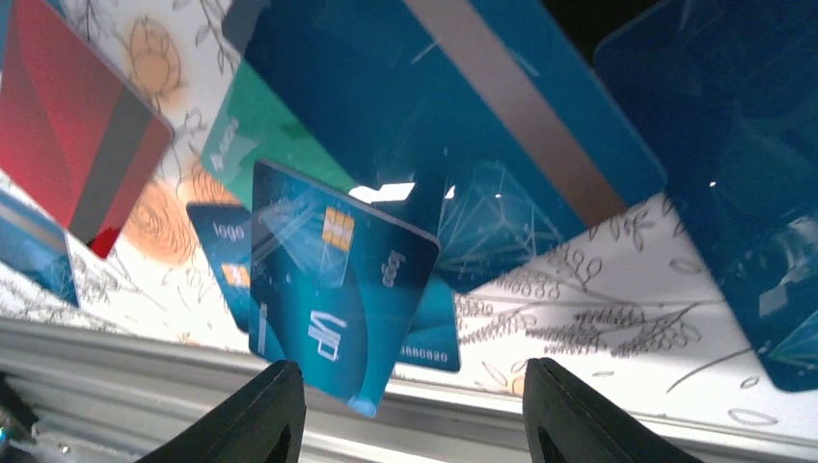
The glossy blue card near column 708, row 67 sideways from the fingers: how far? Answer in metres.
0.046 m to the right.
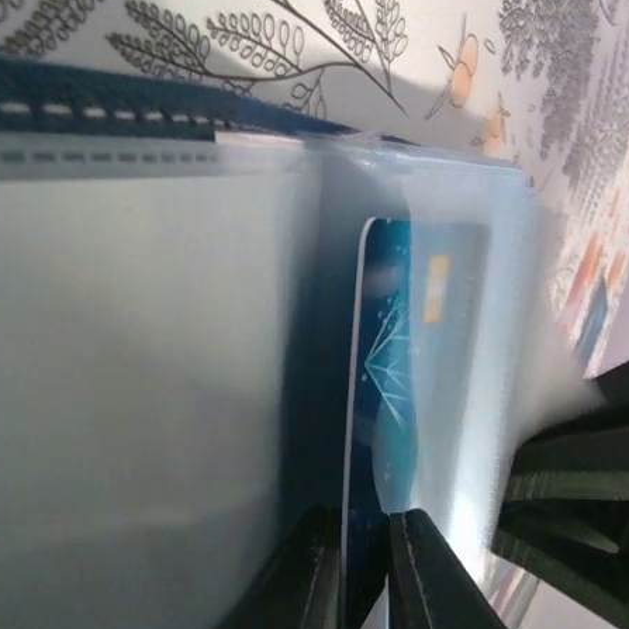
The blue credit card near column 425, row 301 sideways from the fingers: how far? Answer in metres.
0.010 m to the right.
